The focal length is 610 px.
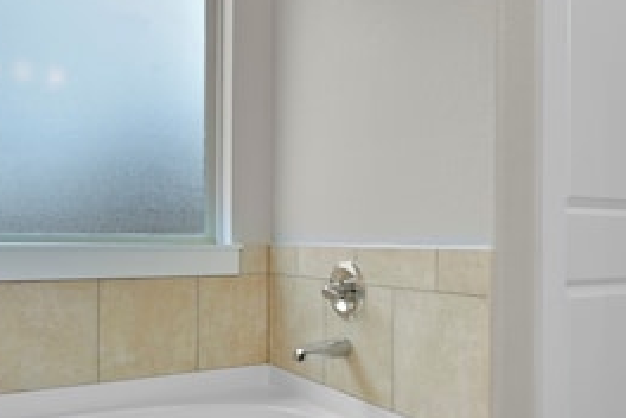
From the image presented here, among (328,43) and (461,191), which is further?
(328,43)

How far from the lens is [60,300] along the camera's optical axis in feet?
5.45

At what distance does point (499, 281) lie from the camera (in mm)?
1242

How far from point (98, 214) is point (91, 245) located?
0.14m

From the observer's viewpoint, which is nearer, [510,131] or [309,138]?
[510,131]

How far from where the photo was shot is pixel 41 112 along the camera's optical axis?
1.75m

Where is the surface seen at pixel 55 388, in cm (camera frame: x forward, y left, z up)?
(164, 70, -49)

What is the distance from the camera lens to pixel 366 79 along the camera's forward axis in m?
1.64

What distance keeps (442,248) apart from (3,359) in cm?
116

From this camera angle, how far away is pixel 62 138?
178cm

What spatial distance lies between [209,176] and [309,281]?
1.65 feet

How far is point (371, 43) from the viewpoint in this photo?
1623 mm

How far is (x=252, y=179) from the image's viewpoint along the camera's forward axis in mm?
2035

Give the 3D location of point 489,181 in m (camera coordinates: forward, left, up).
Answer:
(1.26, -0.36, 0.05)

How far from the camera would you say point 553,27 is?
1.34 meters

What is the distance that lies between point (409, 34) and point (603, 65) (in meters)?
0.54

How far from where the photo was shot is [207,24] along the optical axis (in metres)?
2.05

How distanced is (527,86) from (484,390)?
634 millimetres

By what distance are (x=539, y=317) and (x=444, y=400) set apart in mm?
271

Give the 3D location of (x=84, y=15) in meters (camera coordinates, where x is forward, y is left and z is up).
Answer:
(1.84, 0.68, 0.56)

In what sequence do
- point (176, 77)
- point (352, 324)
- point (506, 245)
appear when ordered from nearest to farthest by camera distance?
point (506, 245) → point (352, 324) → point (176, 77)

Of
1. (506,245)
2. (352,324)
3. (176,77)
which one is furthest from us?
(176,77)

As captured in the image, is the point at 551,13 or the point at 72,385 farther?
the point at 72,385
